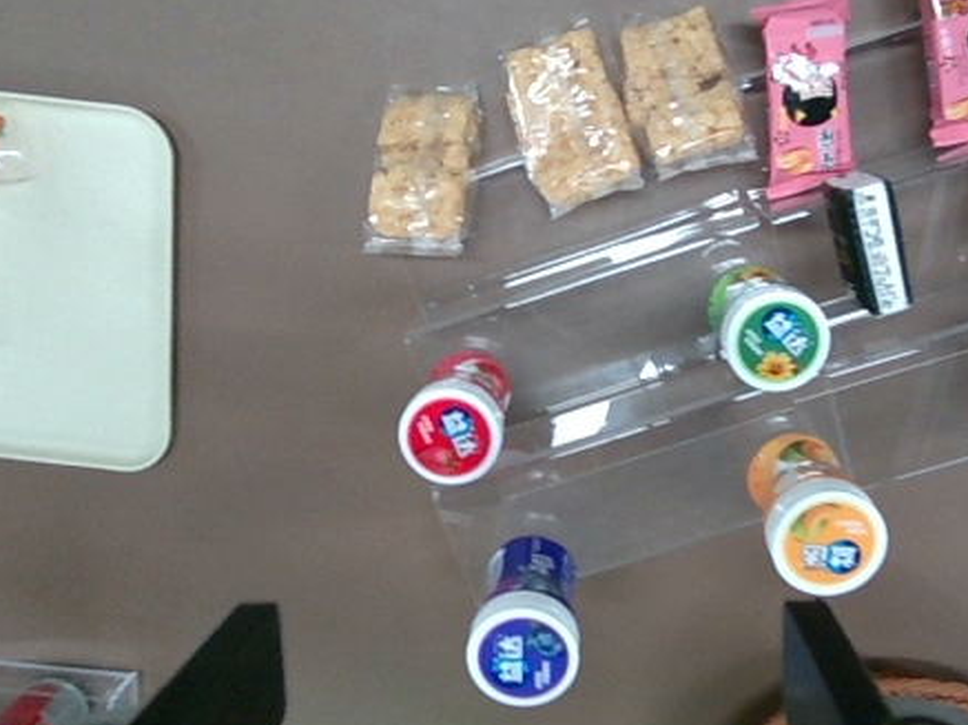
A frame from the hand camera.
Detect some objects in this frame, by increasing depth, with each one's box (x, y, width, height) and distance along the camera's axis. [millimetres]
- small bottle with white cap: [465, 534, 115, 173], 414 mm
- small bottle with white cap: [709, 264, 122, 128], 447 mm
- packaged rice cracker: [620, 7, 138, 173], 541 mm
- packaged rice cracker: [503, 22, 142, 195], 549 mm
- packaged rice cracker: [363, 86, 120, 171], 555 mm

